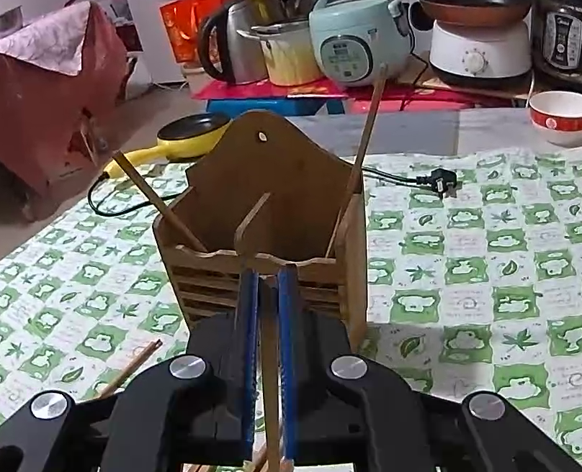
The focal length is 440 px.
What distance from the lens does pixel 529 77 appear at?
2.543ft

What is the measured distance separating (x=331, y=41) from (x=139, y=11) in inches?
82.26

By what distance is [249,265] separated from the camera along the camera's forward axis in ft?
0.999

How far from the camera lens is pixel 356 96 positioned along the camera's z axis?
0.927 meters

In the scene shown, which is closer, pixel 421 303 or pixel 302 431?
pixel 302 431

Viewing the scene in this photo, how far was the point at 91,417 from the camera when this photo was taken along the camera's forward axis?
7.3 cm

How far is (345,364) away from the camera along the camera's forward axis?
84mm

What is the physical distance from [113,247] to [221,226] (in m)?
0.256

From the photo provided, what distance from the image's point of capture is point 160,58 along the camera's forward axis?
2584 mm

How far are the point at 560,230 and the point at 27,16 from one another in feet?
9.806

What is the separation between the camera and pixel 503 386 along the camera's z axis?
0.977 ft

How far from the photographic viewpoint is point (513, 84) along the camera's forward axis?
775 millimetres

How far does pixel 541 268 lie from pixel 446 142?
1.123ft

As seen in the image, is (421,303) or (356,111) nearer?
(421,303)

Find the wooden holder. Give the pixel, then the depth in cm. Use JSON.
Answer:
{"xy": [269, 240], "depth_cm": 33.7}

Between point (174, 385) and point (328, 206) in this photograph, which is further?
point (328, 206)

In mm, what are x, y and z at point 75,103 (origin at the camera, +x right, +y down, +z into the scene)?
(-956, -561, 1731)

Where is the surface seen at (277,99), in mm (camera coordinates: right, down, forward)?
(-30, -320, 1009)
